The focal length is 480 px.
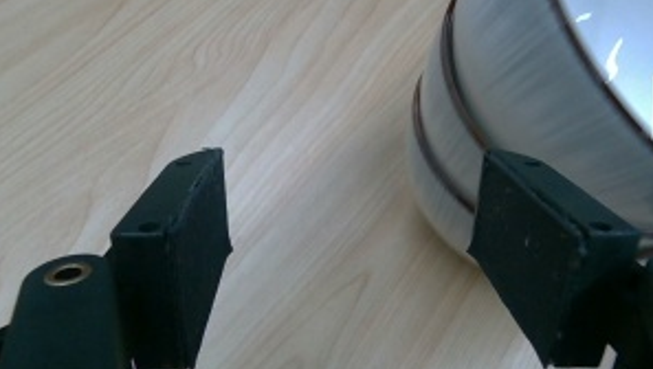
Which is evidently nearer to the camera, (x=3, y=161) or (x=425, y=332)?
(x=425, y=332)

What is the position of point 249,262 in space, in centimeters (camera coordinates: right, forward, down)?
(-3.5, 21.4, 3.5)

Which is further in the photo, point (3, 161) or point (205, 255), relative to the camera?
point (3, 161)

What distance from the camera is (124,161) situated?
0.791 ft

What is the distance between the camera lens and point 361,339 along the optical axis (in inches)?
7.80

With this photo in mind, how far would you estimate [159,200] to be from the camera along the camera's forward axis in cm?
8.5

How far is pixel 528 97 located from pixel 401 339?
114mm

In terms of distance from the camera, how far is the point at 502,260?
9.8cm

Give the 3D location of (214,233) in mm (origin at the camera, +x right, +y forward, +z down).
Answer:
(-23, 99, 10)

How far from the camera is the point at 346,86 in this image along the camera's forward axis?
0.916 ft

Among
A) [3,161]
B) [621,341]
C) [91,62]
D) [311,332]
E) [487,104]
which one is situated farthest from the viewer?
[91,62]

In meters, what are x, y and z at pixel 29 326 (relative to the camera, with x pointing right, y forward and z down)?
(-0.040, 0.062, 0.019)

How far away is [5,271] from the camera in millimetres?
205

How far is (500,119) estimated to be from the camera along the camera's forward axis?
143mm

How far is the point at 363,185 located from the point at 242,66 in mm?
106

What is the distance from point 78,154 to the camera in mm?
242

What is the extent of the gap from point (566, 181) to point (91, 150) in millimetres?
226

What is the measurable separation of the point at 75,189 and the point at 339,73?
0.515 ft

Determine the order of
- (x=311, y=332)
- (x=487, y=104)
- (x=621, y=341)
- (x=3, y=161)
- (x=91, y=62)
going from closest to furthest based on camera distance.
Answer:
(x=621, y=341), (x=487, y=104), (x=311, y=332), (x=3, y=161), (x=91, y=62)

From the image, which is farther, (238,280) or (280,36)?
(280,36)

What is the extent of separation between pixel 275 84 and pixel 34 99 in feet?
0.44

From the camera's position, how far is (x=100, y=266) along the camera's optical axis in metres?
0.07

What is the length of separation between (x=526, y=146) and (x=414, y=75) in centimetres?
16.1
